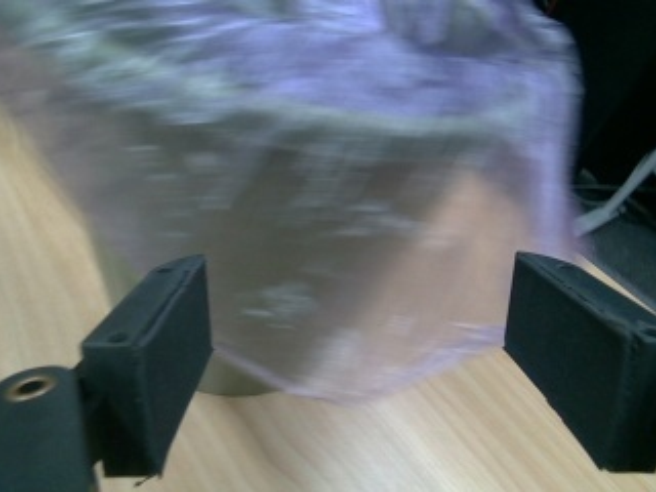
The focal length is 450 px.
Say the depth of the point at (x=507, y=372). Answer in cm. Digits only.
32.3
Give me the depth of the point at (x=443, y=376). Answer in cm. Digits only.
30.7
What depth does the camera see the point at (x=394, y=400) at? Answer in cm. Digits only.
28.4
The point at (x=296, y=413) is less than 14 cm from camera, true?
No
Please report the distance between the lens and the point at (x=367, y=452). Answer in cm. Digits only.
25.7
